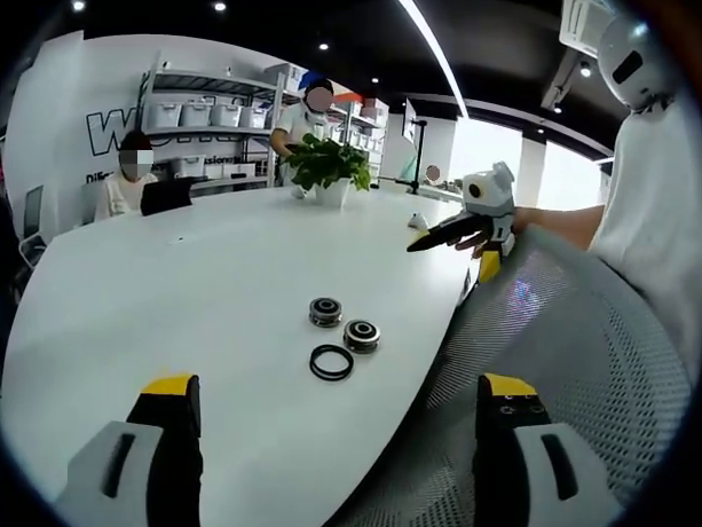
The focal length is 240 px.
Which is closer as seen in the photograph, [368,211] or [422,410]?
[422,410]

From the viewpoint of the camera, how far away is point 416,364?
25.0 centimetres

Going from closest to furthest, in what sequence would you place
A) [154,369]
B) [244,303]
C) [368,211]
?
[154,369], [244,303], [368,211]

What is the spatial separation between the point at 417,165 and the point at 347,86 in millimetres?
2950

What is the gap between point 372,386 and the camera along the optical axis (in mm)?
217

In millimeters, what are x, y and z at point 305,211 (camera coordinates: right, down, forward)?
(-166, -190, 857)

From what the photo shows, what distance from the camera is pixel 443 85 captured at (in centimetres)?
369.4

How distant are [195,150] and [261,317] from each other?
279.4 centimetres

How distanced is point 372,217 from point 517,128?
18.838 feet

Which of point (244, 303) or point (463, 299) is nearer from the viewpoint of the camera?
point (244, 303)

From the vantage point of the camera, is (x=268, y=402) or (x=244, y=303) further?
(x=244, y=303)

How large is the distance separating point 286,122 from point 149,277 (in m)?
1.302

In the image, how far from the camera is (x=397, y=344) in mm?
280

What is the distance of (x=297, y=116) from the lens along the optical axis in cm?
128.4

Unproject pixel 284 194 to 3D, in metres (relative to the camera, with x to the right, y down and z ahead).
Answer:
(-0.337, -0.354, 1.167)

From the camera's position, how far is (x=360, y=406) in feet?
0.636

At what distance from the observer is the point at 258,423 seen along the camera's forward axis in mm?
159

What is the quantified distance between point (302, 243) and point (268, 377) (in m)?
0.381

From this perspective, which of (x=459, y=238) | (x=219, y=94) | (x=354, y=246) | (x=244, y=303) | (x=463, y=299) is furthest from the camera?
(x=219, y=94)

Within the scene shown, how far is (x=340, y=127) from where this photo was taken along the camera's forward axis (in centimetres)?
364.8

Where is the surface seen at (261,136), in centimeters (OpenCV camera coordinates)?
(-114.7, -164.6, 268.1)

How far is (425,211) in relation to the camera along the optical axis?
1231 mm

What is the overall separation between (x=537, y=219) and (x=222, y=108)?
244.6cm
